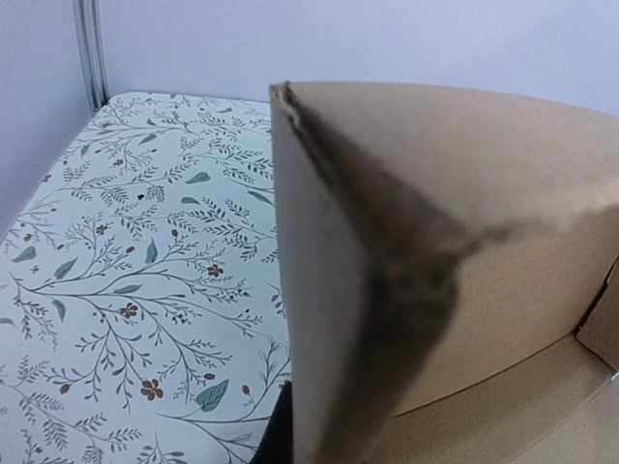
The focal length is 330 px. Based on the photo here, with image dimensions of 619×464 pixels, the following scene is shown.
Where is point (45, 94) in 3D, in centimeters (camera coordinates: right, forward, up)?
(-38.4, 35.5, 19.6)

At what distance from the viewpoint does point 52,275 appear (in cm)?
26.0

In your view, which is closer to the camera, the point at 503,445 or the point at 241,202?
the point at 503,445

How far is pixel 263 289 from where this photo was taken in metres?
0.301

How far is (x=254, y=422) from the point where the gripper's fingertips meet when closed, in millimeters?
167

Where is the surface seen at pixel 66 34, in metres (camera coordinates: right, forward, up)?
(-0.373, 0.357, 0.299)

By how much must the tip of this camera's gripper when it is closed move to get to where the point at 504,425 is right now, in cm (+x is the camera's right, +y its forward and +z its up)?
(12.9, 6.9, -7.7)

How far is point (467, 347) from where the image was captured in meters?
0.153

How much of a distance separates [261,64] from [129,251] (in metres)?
0.351

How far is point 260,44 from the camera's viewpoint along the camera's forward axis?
0.453m

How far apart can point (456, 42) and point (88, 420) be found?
0.646m

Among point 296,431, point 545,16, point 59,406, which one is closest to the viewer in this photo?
point 296,431

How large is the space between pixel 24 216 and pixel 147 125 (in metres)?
0.224

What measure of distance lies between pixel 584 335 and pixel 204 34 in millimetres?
602

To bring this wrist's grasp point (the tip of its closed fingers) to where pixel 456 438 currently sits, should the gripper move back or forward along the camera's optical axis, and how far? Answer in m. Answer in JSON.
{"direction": "forward", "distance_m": 0.066}

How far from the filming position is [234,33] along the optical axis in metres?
0.437

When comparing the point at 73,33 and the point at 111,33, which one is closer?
the point at 73,33

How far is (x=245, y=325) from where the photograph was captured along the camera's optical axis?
275 millimetres

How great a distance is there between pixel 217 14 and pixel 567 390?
60.2 centimetres

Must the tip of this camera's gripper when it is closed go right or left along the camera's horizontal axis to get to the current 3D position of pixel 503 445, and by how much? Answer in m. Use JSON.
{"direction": "right", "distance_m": 0.125}

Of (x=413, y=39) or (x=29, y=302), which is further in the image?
(x=413, y=39)

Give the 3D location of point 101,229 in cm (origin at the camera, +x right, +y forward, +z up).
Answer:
(-22.1, 30.8, -0.3)

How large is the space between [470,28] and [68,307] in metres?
0.633

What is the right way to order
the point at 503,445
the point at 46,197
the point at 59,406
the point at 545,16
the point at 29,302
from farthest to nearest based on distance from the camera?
1. the point at 545,16
2. the point at 46,197
3. the point at 29,302
4. the point at 59,406
5. the point at 503,445

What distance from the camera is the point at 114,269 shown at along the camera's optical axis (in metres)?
0.283

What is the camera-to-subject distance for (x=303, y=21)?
1.391 feet

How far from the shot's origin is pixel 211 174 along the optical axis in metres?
0.391
